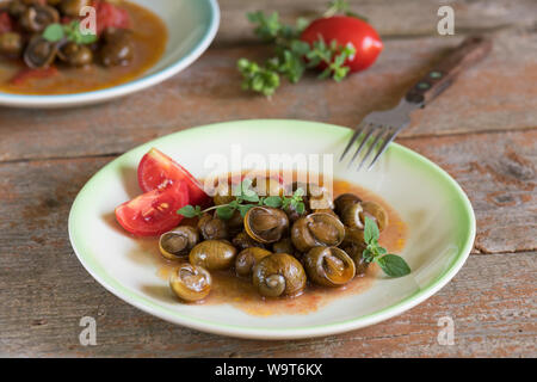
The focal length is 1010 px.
| Euclidean distance the red tomato at column 347, row 36 to the tomato wedge at column 168, row 177 | 23.0 centimeters. |
| the metal fork camera distance | 69.7 centimeters. |
| camera-to-tomato wedge at column 168, row 177 distance | 57.4 centimeters. |
